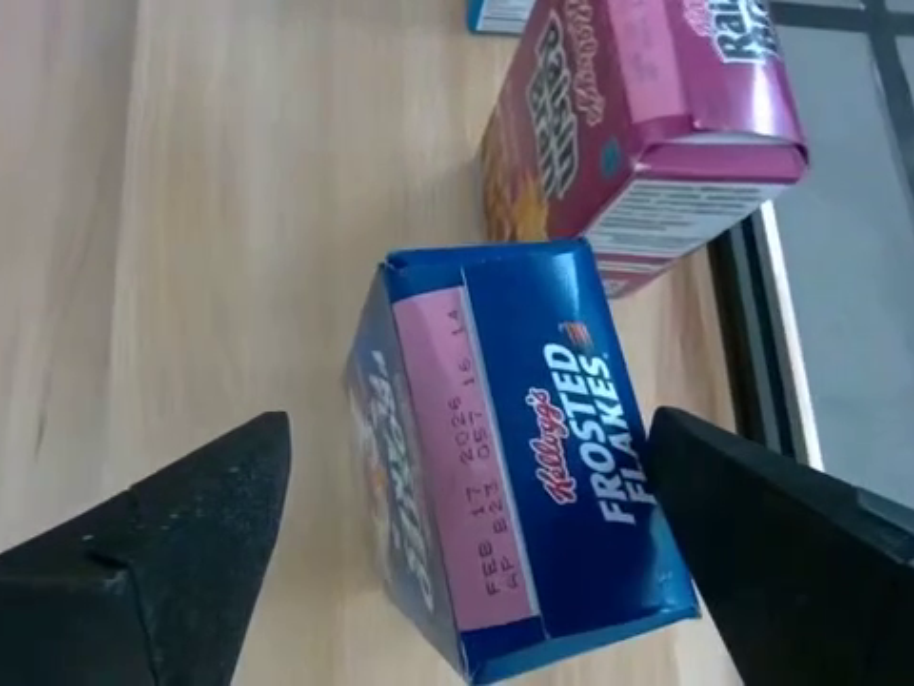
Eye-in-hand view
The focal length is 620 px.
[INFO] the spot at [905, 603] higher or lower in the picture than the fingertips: lower
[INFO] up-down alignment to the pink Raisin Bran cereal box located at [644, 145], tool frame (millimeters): up by 48
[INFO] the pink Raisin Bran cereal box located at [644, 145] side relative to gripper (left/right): right
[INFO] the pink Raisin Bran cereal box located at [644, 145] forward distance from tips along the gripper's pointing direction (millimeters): 34
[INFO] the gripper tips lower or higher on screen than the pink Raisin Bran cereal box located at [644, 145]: lower
